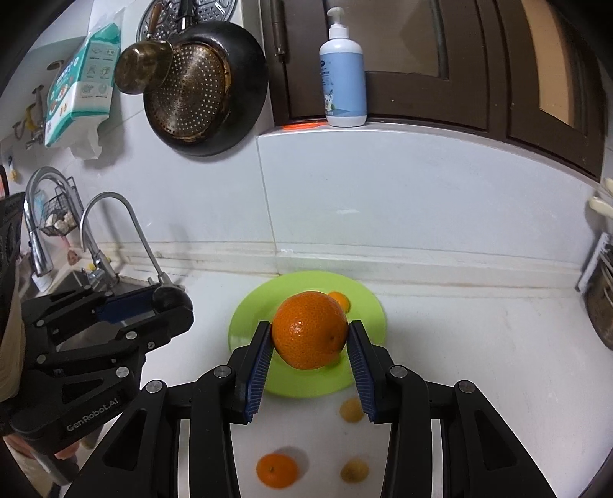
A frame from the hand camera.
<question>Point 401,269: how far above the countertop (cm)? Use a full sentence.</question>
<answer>Point 401,269 is 3.0 cm above the countertop.</answer>
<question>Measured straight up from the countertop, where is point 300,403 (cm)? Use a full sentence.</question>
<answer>Point 300,403 is 0.0 cm above the countertop.</answer>
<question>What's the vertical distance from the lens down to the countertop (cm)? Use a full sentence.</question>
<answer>The lens's height over the countertop is 27.3 cm.</answer>
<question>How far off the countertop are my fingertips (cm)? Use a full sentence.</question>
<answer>The tool tip's height over the countertop is 16.6 cm.</answer>
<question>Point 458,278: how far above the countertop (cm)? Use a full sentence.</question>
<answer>Point 458,278 is 1.7 cm above the countertop.</answer>
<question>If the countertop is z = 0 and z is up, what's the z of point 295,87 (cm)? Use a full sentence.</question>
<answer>Measured up from the countertop, point 295,87 is at 31.9 cm.</answer>
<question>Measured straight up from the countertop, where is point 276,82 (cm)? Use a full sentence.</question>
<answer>Point 276,82 is 33.2 cm above the countertop.</answer>
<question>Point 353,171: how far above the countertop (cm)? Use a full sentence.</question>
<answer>Relative to the countertop, the height of point 353,171 is 18.7 cm.</answer>
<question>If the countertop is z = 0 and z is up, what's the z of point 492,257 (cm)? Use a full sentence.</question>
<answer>Measured up from the countertop, point 492,257 is at 5.7 cm.</answer>
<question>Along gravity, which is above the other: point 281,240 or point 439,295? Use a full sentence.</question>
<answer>The one that's higher is point 281,240.</answer>
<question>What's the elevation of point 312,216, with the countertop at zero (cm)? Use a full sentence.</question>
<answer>Measured up from the countertop, point 312,216 is at 11.3 cm.</answer>
